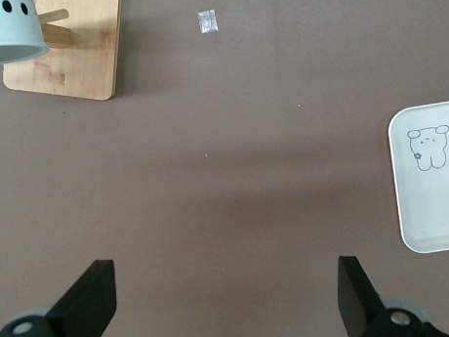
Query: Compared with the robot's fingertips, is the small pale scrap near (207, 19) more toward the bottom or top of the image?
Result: top
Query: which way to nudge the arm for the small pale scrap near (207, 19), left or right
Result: left
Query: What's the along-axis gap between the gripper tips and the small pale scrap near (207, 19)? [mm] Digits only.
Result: 381
